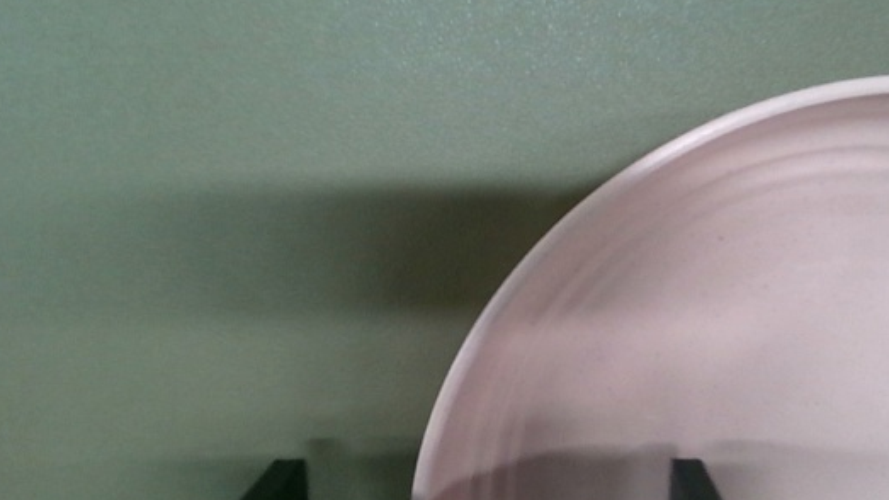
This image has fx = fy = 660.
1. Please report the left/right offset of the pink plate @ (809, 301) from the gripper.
0.07 m right, roughly.
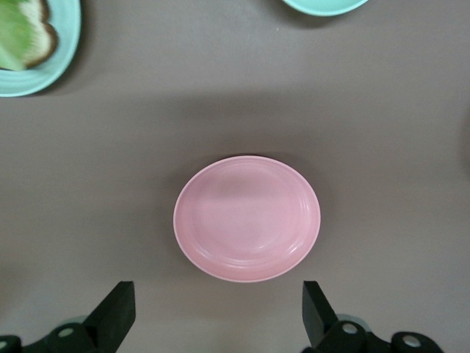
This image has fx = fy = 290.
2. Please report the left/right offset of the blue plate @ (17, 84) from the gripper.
0.24 m left, roughly.
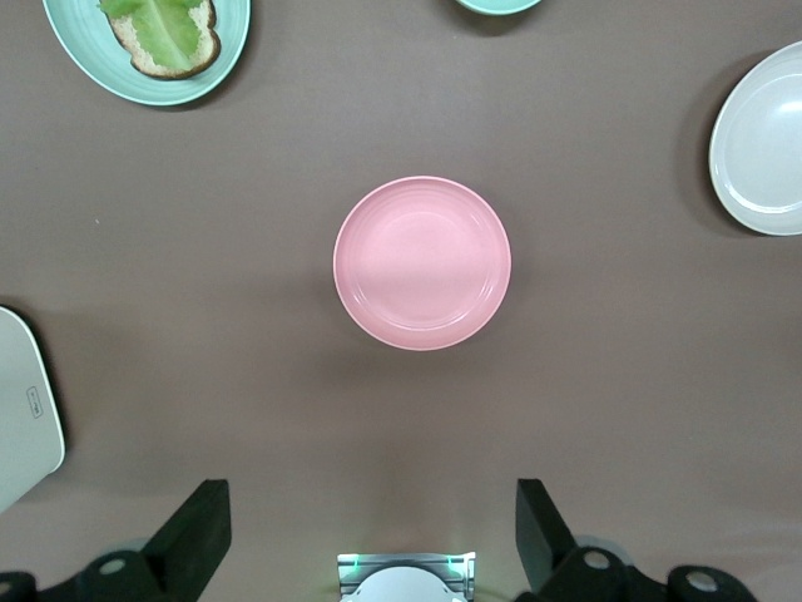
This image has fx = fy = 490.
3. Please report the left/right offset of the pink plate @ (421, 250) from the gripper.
0.03 m right, roughly.
